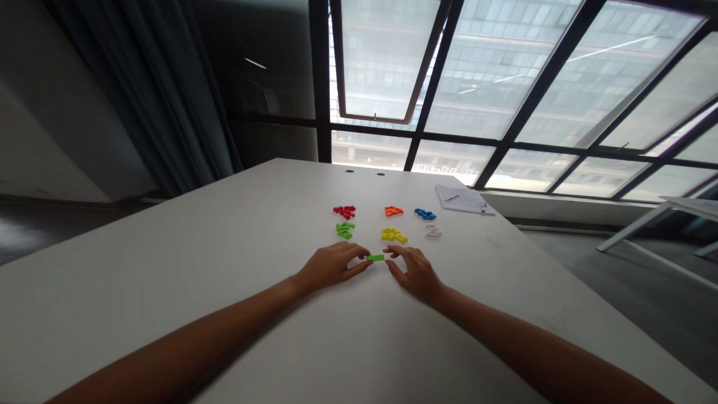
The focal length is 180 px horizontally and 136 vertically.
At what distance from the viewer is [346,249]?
1.148 ft

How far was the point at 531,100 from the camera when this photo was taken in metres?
1.281

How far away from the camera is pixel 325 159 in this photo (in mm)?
1736

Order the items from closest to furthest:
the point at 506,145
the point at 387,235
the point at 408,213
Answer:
1. the point at 387,235
2. the point at 408,213
3. the point at 506,145

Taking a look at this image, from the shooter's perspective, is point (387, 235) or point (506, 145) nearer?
point (387, 235)

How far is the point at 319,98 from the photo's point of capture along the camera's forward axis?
4.753ft

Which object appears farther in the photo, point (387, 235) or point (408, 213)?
point (408, 213)

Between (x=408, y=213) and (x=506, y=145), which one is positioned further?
(x=506, y=145)

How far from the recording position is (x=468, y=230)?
0.579m

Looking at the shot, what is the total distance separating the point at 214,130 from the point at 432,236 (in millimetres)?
1934

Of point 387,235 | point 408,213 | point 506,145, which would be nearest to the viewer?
point 387,235

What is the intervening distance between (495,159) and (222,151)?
255.1 centimetres

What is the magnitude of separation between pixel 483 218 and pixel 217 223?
1.010m

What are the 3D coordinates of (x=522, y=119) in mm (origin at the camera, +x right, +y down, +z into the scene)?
(1376, -930, 1372)

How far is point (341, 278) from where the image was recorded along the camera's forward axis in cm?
34.2

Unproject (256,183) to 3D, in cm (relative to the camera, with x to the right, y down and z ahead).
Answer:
(-42.3, -10.1, 79.2)

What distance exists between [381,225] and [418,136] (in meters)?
1.304

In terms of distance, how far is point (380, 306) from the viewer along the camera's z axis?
12.31 inches

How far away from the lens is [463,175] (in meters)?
1.952

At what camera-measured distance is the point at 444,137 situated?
1.497 metres

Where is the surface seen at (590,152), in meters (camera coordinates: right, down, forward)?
(2.311, -0.656, 1.554)

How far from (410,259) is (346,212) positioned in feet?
1.146

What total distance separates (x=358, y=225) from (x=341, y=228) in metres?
0.060
